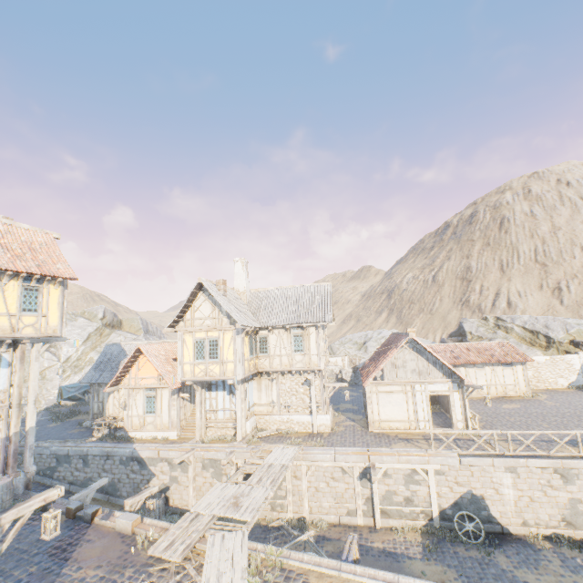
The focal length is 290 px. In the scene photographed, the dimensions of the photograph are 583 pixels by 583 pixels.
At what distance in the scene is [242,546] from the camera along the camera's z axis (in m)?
8.77

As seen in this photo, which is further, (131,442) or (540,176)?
(540,176)

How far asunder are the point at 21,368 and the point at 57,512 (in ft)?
31.3

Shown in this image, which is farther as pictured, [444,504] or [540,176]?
[540,176]

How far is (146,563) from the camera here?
858 cm

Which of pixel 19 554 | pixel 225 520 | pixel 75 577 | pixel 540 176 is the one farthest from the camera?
pixel 540 176

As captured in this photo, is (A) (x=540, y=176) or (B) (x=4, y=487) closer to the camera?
(B) (x=4, y=487)

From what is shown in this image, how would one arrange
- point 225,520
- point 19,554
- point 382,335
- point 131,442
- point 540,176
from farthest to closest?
point 540,176, point 382,335, point 131,442, point 225,520, point 19,554

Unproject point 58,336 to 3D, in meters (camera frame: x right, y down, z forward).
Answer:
(-11.91, 2.31, 14.91)

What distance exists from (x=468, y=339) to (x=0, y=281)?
42.5 metres

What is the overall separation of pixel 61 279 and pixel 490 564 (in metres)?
23.2

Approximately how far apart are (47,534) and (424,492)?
15.1 metres

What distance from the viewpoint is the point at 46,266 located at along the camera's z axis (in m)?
14.7

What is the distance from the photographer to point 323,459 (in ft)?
50.6

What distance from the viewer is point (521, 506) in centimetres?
1358

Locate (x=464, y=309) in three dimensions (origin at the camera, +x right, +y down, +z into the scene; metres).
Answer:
(34.38, 3.54, 58.06)

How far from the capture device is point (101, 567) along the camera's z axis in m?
8.50

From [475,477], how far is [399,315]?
6033 cm

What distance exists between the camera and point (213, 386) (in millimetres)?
19469

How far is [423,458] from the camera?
14.5 meters

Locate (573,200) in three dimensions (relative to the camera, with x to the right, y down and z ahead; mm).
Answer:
(64258, -20658, 66438)

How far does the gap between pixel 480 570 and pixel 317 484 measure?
7302mm

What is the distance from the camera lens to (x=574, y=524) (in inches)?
516
